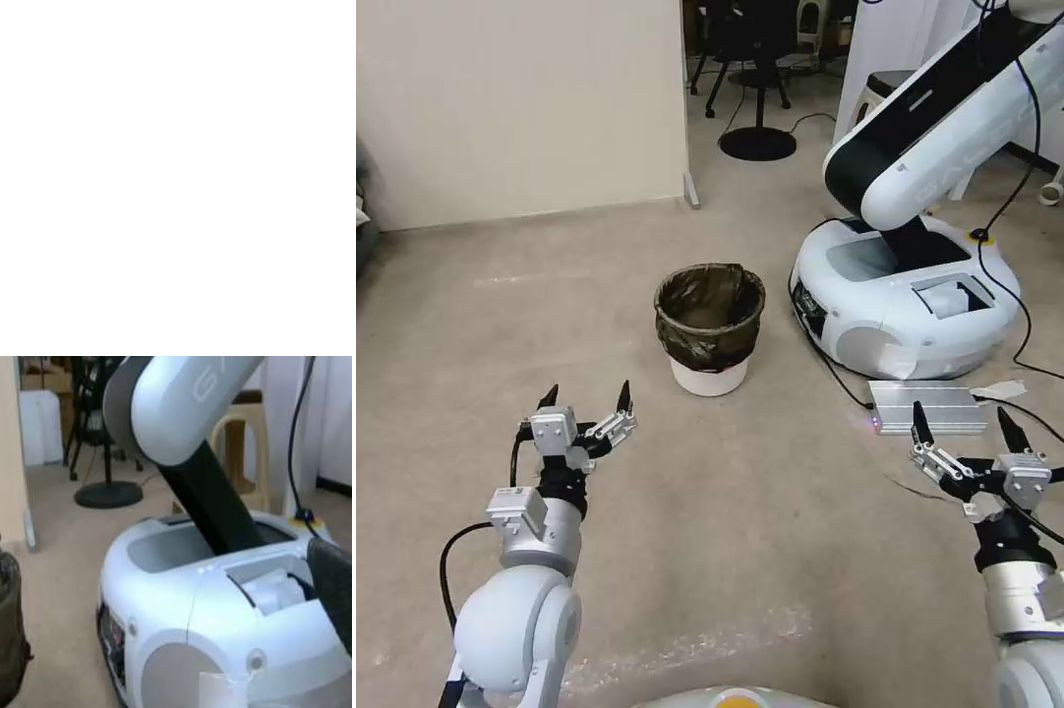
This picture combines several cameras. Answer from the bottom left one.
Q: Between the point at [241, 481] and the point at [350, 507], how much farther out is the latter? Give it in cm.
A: 26.5
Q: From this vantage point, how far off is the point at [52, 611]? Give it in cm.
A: 105.4
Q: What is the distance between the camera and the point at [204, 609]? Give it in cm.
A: 59.4
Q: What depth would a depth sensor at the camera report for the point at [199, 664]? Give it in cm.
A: 57.7
